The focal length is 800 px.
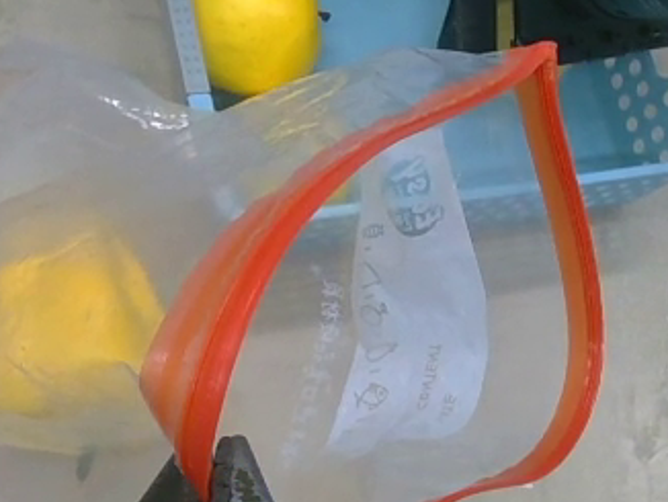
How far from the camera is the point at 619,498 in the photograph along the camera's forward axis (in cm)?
45.2

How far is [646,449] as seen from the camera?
467 millimetres

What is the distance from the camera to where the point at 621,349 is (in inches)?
19.06

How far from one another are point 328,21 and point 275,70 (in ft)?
0.329

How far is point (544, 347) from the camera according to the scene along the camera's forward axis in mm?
465

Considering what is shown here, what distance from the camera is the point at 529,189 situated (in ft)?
1.297

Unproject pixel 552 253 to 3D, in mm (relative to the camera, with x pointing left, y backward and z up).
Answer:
(-127, -484, -2)

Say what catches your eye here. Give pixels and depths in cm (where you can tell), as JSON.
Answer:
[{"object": "yellow fruit", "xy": [44, 322]}, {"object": "clear zip-top bag", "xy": [412, 291]}, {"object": "lemon", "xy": [253, 9], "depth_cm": 38.8}]

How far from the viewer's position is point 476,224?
0.443m

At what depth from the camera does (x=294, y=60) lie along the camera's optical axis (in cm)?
40.6

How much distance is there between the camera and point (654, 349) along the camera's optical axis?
0.490 metres

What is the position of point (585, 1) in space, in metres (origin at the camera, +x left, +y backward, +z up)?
(-0.110, -0.374, 0.110)

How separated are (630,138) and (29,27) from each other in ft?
1.171
